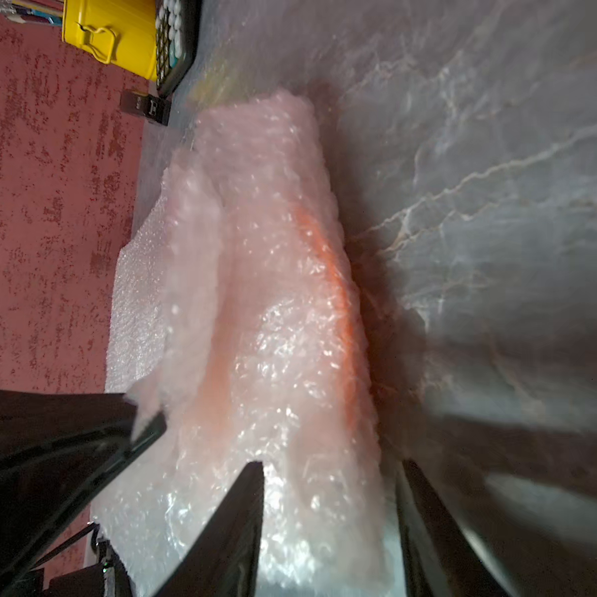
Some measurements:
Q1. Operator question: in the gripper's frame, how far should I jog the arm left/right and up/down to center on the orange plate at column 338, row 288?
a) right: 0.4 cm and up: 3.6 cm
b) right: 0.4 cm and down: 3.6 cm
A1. a

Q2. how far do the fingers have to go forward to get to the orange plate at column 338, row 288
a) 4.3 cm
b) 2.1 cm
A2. a

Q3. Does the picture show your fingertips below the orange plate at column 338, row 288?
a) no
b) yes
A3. b

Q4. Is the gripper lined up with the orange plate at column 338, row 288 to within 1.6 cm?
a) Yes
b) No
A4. b

